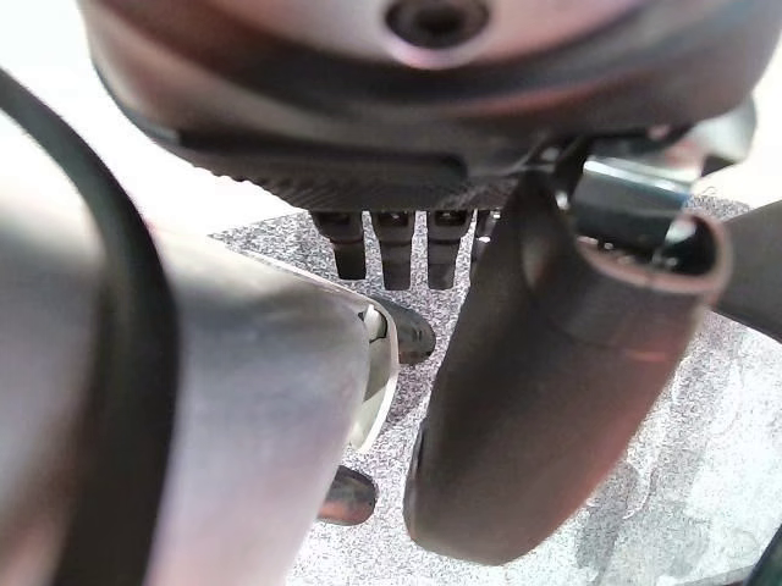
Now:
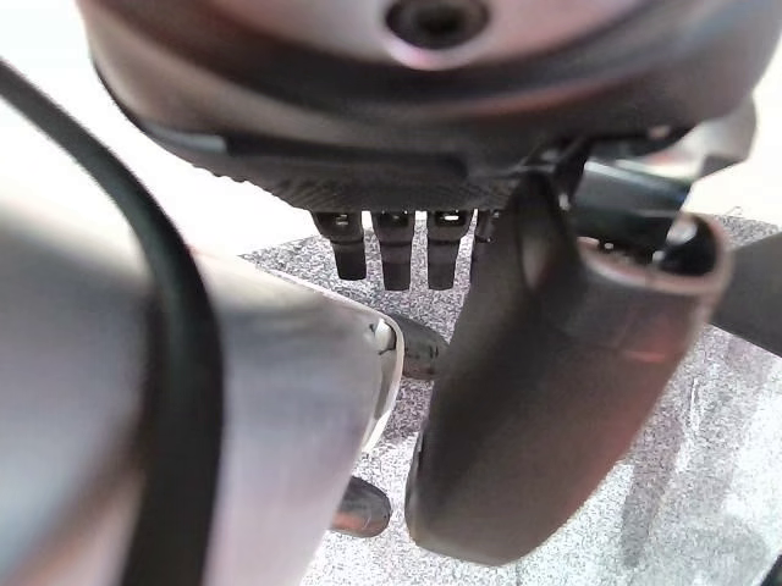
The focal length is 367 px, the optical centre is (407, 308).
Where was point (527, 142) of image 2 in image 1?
on the gripper
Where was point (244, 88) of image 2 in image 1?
on the gripper
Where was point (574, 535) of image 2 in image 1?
hidden
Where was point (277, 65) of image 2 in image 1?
on the gripper
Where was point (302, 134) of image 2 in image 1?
on the gripper
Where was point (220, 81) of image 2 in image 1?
on the gripper
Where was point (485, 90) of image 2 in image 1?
on the gripper
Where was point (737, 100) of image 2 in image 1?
on the gripper
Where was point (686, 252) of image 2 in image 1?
on the gripper
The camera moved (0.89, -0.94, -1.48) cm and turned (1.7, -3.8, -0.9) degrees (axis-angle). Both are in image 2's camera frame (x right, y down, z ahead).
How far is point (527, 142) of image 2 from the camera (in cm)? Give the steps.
In image 1: it moves with the camera, so can't triangulate
Depth by eye ≈ 5.2 cm
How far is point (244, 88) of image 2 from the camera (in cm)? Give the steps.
In image 1: it moves with the camera, so can't triangulate
Depth by eye ≈ 4.9 cm
